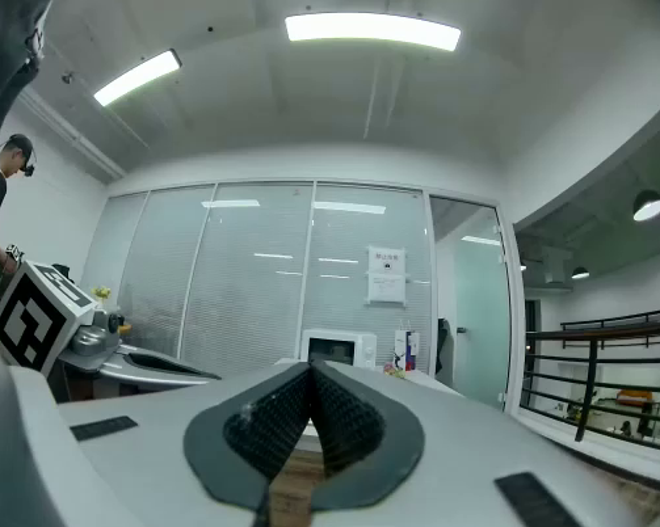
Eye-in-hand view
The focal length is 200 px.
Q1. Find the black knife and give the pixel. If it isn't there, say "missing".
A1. missing

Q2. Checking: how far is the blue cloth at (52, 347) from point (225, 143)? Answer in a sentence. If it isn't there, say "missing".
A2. missing

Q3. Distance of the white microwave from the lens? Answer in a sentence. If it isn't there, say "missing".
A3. The distance between the lens and the white microwave is 1.08 metres.

